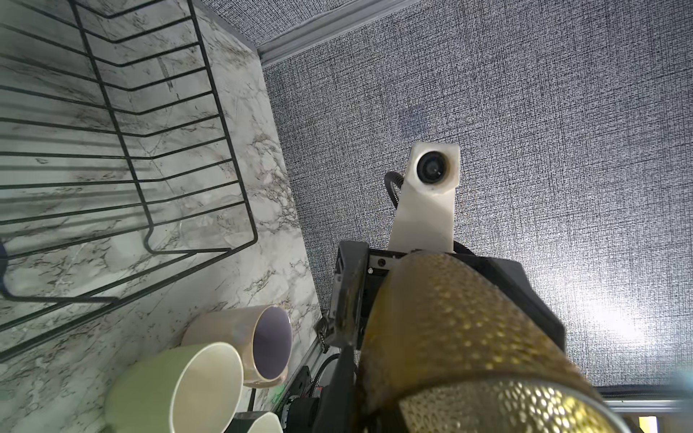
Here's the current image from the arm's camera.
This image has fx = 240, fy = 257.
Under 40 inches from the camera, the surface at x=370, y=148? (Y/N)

Y

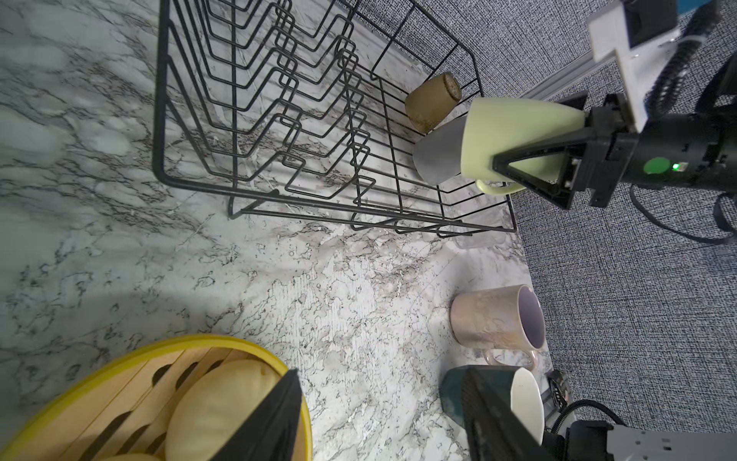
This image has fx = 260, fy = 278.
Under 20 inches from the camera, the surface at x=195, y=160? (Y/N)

Y

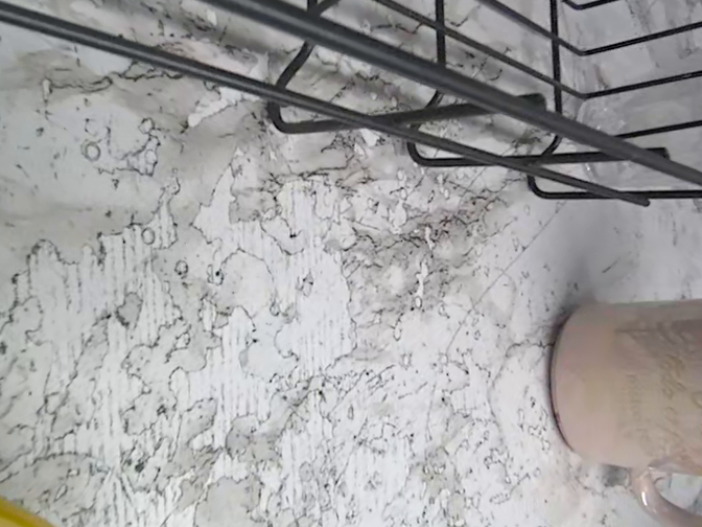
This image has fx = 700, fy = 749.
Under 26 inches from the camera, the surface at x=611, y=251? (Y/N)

Y

